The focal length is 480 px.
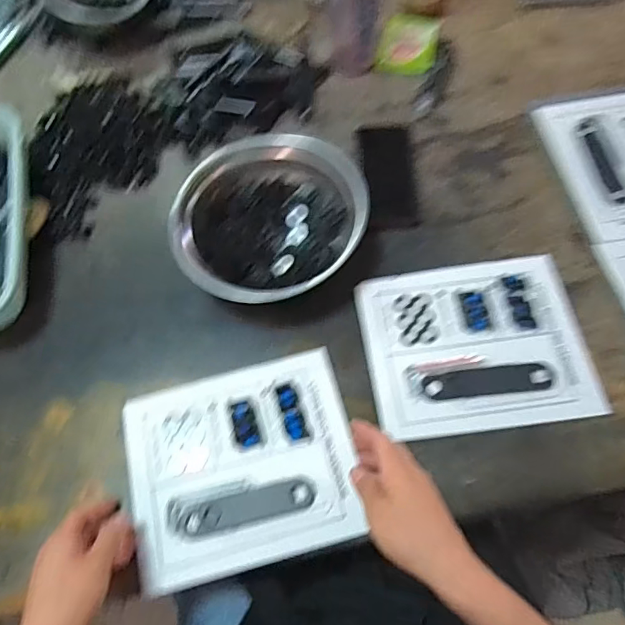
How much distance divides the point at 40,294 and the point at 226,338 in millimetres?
249

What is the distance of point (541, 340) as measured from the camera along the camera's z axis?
528 millimetres

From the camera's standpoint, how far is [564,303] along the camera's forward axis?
543mm

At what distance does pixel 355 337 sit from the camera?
1.822ft

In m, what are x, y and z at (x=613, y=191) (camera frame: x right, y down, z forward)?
(0.374, -0.150, 0.610)

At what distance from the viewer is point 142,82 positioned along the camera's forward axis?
743 mm

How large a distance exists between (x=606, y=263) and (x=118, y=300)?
1.904 feet

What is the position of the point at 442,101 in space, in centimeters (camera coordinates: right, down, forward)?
(18.6, -30.2, 70.3)

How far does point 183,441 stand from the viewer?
0.50m

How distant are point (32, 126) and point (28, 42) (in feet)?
0.70

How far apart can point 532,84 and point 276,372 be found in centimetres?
55.9

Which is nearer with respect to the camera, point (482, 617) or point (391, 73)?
point (482, 617)

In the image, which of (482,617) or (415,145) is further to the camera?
(415,145)

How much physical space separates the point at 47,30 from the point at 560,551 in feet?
4.41

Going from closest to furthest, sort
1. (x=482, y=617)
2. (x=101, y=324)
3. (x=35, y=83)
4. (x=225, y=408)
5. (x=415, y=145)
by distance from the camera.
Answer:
(x=482, y=617), (x=225, y=408), (x=101, y=324), (x=415, y=145), (x=35, y=83)

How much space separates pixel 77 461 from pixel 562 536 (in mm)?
903

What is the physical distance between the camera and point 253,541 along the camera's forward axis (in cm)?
45.5

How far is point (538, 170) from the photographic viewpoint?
2.071ft

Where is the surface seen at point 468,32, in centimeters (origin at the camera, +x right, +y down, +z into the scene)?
(24.1, -43.4, 76.2)

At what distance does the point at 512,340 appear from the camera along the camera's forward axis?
1.736ft

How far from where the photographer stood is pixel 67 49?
2.696 ft

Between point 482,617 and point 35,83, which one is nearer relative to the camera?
point 482,617

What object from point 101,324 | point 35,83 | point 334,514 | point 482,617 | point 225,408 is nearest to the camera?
point 482,617
